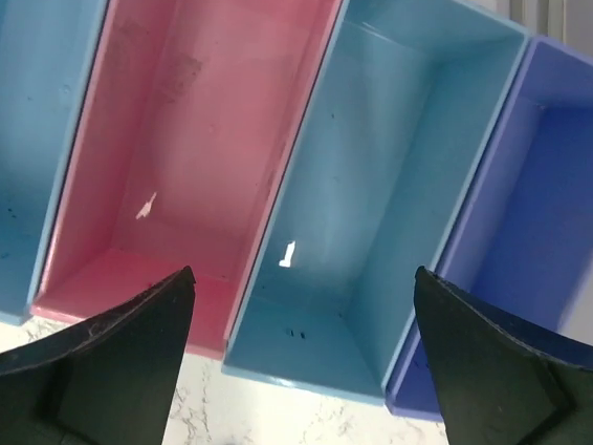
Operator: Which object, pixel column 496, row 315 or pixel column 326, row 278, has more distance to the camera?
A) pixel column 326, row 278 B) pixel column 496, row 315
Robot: A
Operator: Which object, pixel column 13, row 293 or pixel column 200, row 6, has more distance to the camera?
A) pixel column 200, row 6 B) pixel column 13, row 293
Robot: A
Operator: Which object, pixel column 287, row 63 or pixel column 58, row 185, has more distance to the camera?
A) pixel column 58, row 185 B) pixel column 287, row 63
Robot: B
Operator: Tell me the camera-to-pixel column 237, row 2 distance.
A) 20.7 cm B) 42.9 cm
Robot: A
